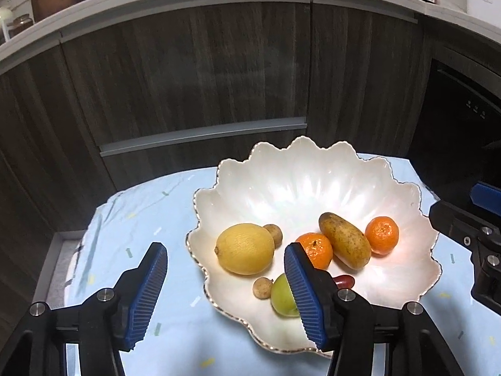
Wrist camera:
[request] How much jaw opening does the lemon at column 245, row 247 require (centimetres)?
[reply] 5.9
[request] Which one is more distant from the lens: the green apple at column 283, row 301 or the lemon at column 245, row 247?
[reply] lemon
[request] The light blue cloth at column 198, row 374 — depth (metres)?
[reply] 0.183
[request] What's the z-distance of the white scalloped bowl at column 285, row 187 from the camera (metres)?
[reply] 0.337
